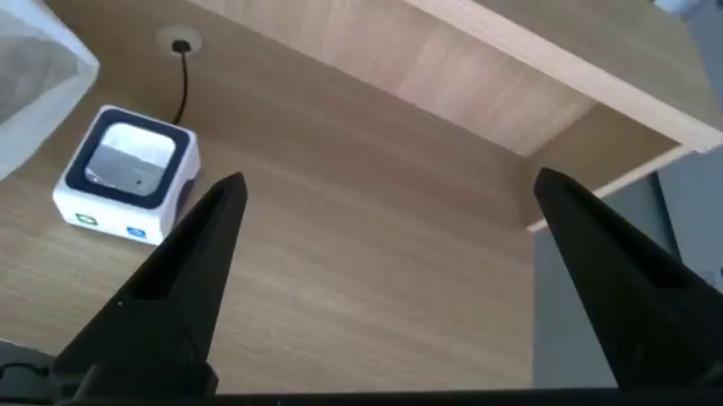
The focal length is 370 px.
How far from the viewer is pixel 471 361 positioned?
451 mm

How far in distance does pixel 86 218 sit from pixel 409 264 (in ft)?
1.199

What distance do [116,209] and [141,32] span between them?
29.5cm

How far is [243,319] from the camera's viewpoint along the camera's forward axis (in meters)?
0.387

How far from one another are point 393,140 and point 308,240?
0.222 meters

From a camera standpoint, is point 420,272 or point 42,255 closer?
point 42,255

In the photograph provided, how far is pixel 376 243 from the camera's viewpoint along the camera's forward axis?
485 mm

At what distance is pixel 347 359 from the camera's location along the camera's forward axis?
0.401 m

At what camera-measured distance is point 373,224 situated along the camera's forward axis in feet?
1.622

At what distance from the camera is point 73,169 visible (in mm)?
344

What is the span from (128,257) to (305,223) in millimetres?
194

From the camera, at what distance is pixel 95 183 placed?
1.138ft

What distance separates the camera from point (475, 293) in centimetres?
49.9

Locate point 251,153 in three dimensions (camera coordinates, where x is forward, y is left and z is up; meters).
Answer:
(0.478, 0.143, 0.062)

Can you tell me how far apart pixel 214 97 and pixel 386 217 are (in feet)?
0.933

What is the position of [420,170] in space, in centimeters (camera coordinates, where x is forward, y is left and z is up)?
(56.5, -9.2, 4.7)

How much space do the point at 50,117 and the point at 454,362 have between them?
1.666ft

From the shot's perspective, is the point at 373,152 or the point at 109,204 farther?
the point at 373,152

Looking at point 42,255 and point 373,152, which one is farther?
point 373,152

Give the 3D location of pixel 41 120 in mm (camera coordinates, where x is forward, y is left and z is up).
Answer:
(347, 305, 78)

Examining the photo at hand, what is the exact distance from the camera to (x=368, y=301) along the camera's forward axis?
1.454 ft
